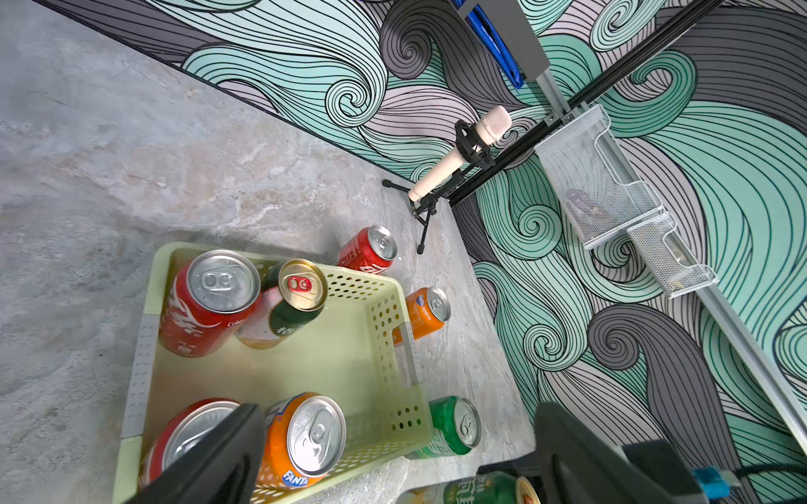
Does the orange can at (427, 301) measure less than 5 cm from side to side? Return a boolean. false
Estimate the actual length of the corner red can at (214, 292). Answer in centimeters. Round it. It measures roughly 11 cm.
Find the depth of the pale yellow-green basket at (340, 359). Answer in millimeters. Somewhere near 402 mm.
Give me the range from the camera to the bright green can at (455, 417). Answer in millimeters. Close to 349 mm.
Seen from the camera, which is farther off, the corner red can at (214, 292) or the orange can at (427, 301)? It's the orange can.
